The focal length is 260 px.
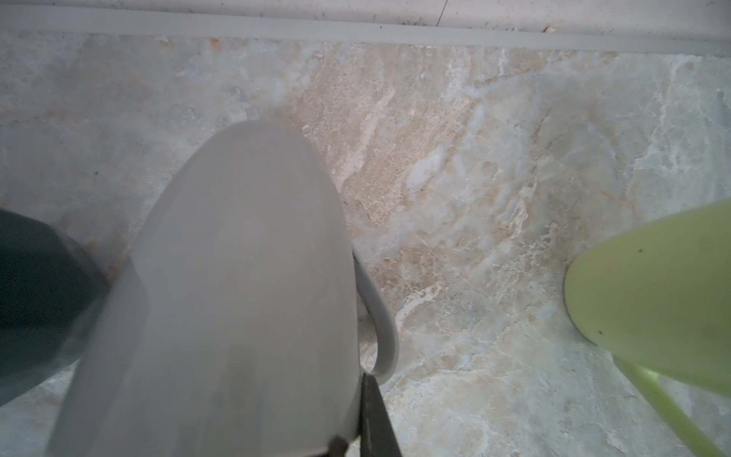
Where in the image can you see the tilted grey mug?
(237, 296)

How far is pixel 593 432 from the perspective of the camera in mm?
152

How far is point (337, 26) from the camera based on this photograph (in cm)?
17.9

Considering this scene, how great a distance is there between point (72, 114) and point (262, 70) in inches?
4.23

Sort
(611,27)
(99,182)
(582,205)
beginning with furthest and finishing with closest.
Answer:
(611,27) → (582,205) → (99,182)

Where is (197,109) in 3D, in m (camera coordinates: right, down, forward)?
(-0.093, -0.077, 0.154)

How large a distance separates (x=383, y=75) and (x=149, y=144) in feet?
0.491

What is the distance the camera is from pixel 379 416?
0.239 feet

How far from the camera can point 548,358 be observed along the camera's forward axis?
15.6 cm

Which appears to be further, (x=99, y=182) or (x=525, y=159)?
(x=525, y=159)

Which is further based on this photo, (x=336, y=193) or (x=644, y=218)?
(x=644, y=218)

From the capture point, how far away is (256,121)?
15.1cm

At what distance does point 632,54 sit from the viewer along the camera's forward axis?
202 mm

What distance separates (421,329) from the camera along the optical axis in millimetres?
149

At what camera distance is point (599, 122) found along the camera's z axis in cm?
18.8

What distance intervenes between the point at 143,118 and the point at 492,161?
0.218 meters

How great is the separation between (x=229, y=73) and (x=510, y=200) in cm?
19.5

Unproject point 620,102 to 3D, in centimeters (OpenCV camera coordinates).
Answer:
(20.2, -10.2, 19.3)
